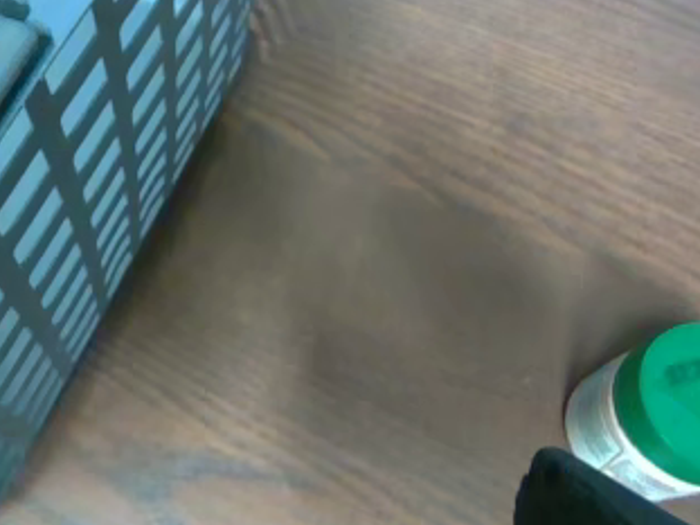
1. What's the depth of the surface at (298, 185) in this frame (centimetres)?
44.4 centimetres.
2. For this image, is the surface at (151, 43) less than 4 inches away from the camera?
No.
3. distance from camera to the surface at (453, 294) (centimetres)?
43.1 centimetres.
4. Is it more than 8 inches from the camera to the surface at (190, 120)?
Yes.
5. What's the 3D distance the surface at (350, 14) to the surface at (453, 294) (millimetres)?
207 millimetres.
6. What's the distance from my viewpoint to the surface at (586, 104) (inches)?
19.4 inches.
